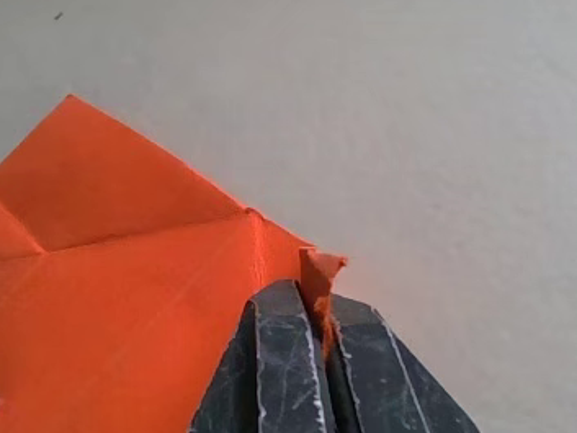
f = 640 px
(1) What's farther from the viewpoint: the spot at pixel (362, 358) or the spot at pixel (196, 263)? Return JSON.
Solution: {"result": "spot at pixel (196, 263)"}
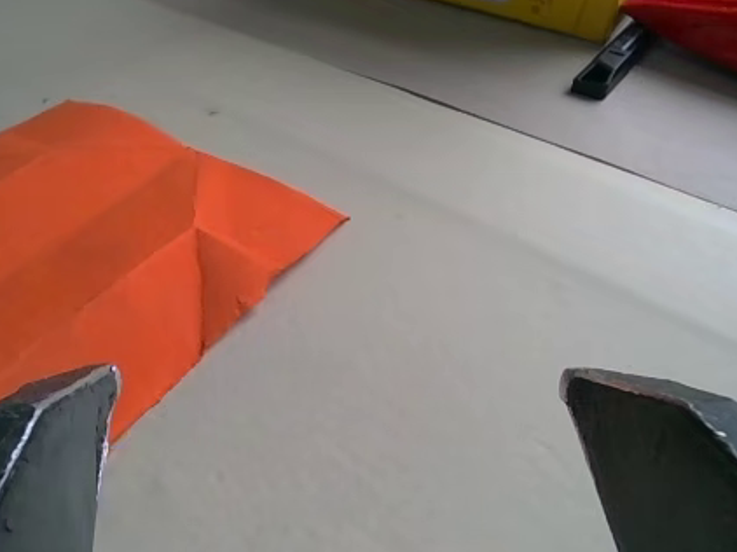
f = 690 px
(2) What's farther from the viewpoint: the spot at pixel (72, 238) or the spot at pixel (591, 406)? Return JSON.
Solution: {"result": "spot at pixel (72, 238)"}
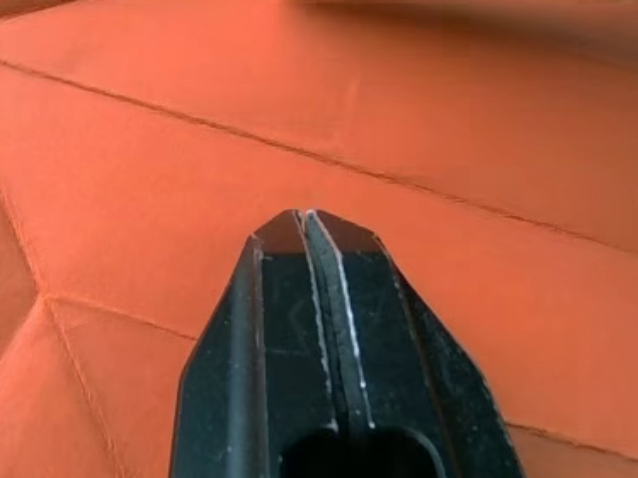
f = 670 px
(3) What's farther from the viewpoint: the spot at pixel (89, 412) or the spot at pixel (288, 104)? Return JSON.
Solution: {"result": "spot at pixel (288, 104)"}
